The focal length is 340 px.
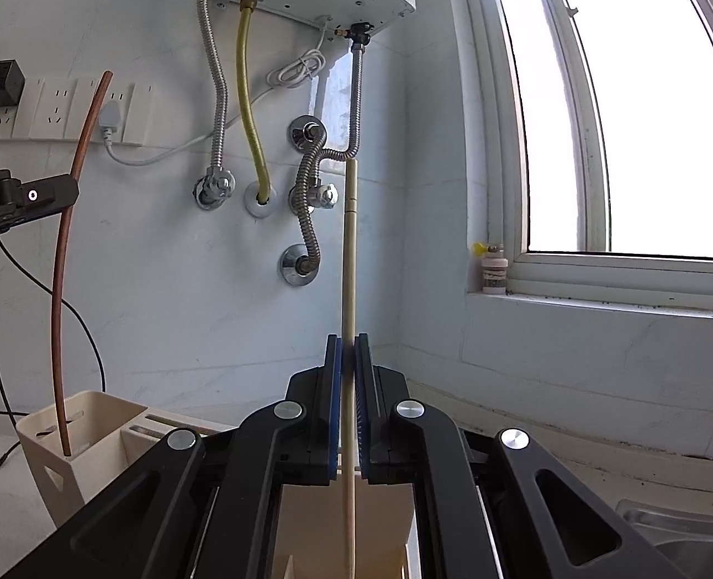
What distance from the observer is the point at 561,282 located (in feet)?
1.520

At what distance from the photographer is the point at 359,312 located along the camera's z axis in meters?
0.599

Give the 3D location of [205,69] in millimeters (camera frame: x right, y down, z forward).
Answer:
(-216, -311, 375)

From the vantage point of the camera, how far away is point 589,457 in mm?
342

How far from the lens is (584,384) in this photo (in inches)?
14.70

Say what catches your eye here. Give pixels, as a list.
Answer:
- upright pale wooden chopstick (349, 300)

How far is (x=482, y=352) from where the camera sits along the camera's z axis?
0.510m

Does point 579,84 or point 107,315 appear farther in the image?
point 579,84

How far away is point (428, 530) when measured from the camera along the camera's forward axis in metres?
0.052

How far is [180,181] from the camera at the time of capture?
0.389m

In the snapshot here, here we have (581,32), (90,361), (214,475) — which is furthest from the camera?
(581,32)

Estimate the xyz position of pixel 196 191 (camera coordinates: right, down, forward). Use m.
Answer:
(-0.210, -0.126, 0.399)

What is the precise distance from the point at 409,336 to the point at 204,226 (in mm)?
412

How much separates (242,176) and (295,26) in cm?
29.3

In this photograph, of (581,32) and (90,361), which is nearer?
(90,361)

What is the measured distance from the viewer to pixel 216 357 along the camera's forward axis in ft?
1.480

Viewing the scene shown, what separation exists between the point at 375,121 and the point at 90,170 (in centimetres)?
48.6

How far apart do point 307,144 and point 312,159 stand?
0.084 meters
